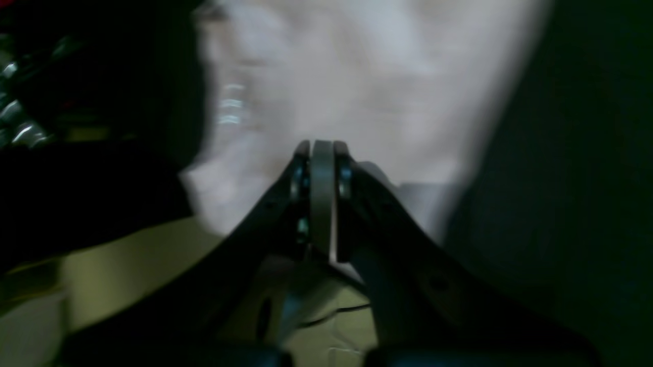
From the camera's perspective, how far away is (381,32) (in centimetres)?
18.8

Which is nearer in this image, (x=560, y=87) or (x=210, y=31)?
(x=560, y=87)

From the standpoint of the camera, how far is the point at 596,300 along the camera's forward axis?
158mm

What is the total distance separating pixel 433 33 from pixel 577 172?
0.376 ft

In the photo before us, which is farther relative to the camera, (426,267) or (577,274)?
(577,274)

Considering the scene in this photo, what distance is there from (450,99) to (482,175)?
0.052 meters

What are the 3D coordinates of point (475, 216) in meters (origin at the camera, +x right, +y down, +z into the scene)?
(0.096, 0.021, 0.182)

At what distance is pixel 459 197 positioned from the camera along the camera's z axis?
0.185 metres

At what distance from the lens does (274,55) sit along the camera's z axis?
9.29 inches

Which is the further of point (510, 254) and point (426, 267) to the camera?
point (510, 254)

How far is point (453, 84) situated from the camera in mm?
173

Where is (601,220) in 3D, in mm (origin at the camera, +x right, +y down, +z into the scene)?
(150, 20, 151)

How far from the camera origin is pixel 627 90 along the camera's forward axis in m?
0.138

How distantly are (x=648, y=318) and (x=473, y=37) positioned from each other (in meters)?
0.183

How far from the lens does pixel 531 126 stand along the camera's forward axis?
0.161m

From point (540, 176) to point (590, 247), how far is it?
4.7cm

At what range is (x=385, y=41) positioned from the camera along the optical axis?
0.615ft
